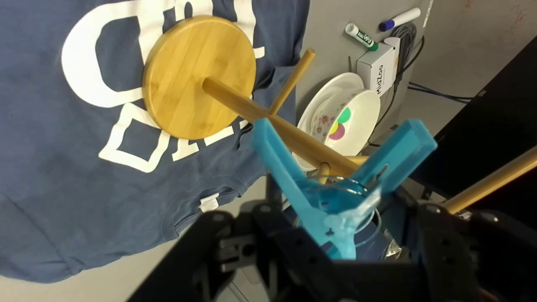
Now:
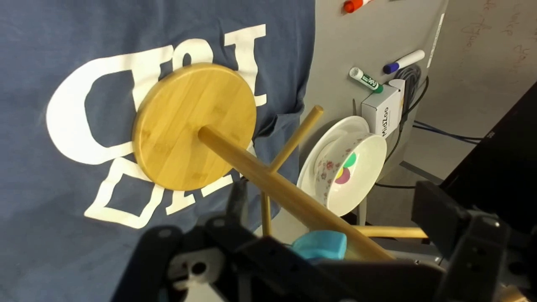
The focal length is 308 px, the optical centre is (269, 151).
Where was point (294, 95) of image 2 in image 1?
[291, 49]
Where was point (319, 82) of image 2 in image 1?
[315, 37]
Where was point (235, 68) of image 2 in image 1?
[234, 20]
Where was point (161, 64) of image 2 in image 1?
[164, 12]
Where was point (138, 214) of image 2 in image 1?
[147, 159]
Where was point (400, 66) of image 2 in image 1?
[396, 24]
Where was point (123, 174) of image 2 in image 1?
[132, 119]
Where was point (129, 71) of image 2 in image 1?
[135, 17]
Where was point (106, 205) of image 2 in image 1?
[118, 148]
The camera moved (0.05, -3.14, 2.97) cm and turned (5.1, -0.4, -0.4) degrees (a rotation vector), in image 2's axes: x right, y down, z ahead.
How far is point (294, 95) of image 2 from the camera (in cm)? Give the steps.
In image 1: (291, 49)
Lens distortion: small
Corrected for the turn = (291, 49) rotated by (-5.1, 0.4, 0.4) degrees = (293, 79)
Parallax in y = 79 - 95 = -16 px
Pixels from centre = 79 - 151 = -72 px
Depth = (focal length * move down - pixels from centre * move ahead) / parallax = (308 * (-3.14) - (-72) * 2.97) / (-16) = (-967.12 - (-213.84)) / (-16) = -753.28 / (-16) = 47.1 cm
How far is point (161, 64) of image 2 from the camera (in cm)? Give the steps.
In image 1: (164, 12)
Lens distortion: small
Corrected for the turn = (164, 12) rotated by (-5.1, 0.4, 0.4) degrees = (171, 43)
Parallax in y = 43 - 64 = -21 px
Pixels from centre = 43 - 151 = -108 px
Depth = (focal length * move down - pixels from centre * move ahead) / parallax = (308 * (-3.14) - (-108) * 2.97) / (-21) = (-967.12 - (-320.76)) / (-21) = -646.36 / (-21) = 30.8 cm
